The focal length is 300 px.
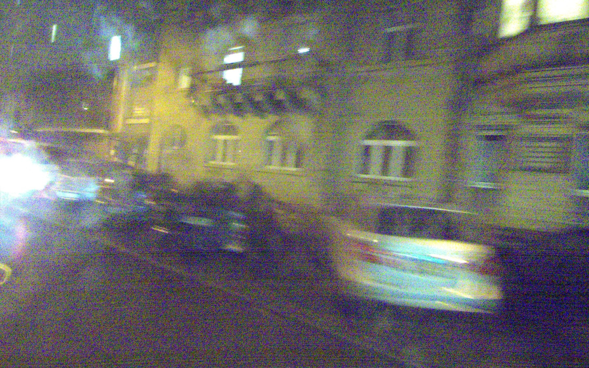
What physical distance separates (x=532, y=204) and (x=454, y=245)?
20.1 feet

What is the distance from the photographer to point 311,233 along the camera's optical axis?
8.95 m

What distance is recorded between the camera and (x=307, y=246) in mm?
7659

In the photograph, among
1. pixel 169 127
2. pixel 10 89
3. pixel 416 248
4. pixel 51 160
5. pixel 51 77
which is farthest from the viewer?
pixel 10 89

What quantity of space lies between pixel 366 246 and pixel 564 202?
22.9 feet

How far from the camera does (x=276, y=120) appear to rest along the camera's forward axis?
12.0 meters

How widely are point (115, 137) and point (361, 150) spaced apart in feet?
44.4

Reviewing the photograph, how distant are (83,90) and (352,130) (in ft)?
64.9

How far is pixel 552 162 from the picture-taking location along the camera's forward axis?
7827mm

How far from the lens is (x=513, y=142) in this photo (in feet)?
26.8

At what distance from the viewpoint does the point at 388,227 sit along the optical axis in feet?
11.6

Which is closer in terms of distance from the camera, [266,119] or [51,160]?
[51,160]

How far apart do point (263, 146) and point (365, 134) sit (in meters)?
4.16

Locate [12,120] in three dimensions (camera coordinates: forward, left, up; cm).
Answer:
(3351, 3140, 761)

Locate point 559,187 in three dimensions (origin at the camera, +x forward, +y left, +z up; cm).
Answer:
(758, -660, 11)

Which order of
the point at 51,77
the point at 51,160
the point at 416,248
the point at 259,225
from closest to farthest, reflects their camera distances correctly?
the point at 416,248
the point at 259,225
the point at 51,160
the point at 51,77

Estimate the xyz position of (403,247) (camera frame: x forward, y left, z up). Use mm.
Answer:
(3428, -1216, -606)

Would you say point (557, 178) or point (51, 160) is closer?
point (557, 178)

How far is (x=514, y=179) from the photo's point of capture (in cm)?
809

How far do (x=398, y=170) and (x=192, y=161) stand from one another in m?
9.50

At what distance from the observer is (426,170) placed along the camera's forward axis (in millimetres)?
9261

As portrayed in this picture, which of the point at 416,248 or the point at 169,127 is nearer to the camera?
the point at 416,248

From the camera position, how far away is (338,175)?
1080 centimetres
